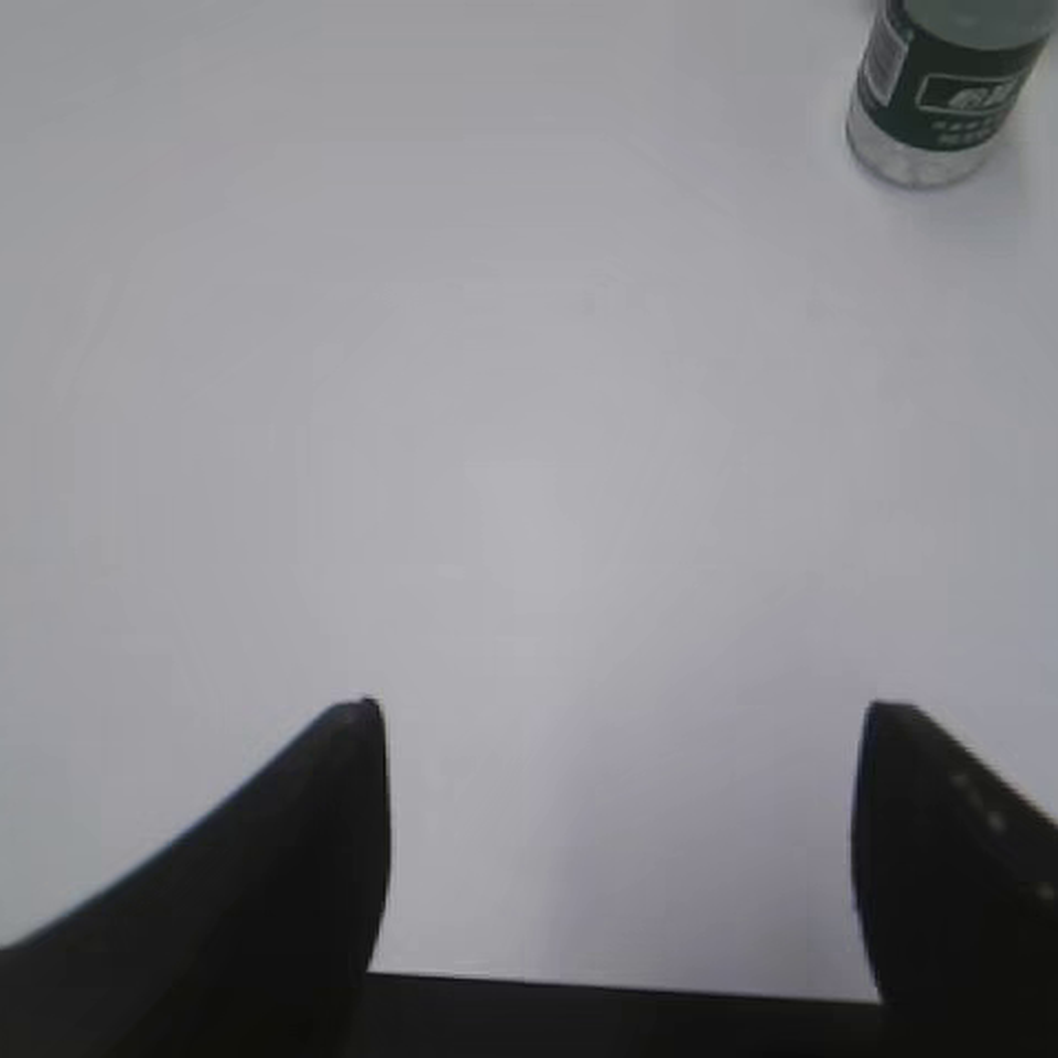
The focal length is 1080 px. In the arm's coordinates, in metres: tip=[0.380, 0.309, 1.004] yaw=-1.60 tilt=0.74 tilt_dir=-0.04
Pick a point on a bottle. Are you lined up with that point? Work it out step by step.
Bottle: at (944, 67)
Going straight down, the gripper lands at: (596, 866)
Gap right in the picture ~ 0.115 m
Gap up in the picture ~ 0.254 m
Picture right, in the arm's axes = (cos(yaw), sin(yaw)) = (cos(-1.60), sin(-1.60)) = (-0.029, -1.000)
Picture up, in the arm's axes = (-sin(yaw), cos(yaw)) = (1.000, -0.029)
Move = gap right * picture right + gap up * picture up = 0.115 * (-0.029, -1.000) + 0.254 * (1.000, -0.029) = (0.251, -0.122) m
Target = tip + move = (0.380, 0.309) + (0.251, -0.122) = (0.631, 0.187) m
Distance to move = sqrt(0.251**2 + (-0.122)**2) = 0.279 m
Lined up (within 0.02 m)? 0.279 >= 0.02, so no
